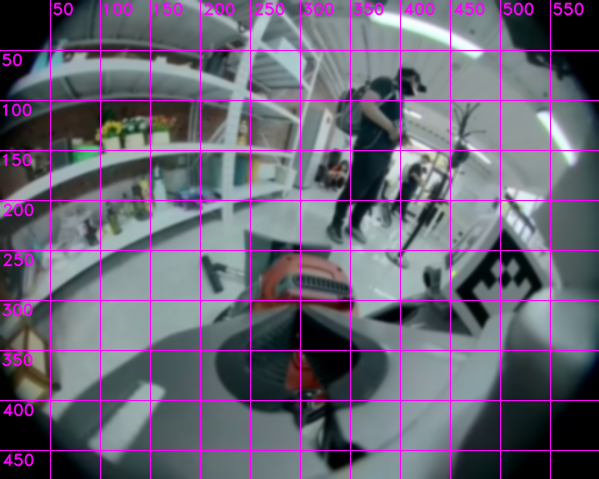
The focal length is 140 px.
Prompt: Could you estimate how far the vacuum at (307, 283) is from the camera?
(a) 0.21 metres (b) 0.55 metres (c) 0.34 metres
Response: (a)

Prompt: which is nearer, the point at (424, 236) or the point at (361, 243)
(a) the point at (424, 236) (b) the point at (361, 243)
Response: (b)

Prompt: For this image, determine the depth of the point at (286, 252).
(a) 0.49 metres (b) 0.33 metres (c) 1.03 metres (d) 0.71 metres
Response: (b)

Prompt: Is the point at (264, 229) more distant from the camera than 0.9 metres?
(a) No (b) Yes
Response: (b)

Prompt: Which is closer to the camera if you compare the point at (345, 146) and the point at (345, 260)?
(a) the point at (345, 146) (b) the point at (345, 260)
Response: (b)

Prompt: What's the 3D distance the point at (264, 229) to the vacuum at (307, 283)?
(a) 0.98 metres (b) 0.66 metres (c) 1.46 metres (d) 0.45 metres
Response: (a)

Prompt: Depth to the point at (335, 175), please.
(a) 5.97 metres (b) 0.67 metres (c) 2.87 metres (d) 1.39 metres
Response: (c)

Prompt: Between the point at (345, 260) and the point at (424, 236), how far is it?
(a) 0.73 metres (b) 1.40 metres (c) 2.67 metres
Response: (c)

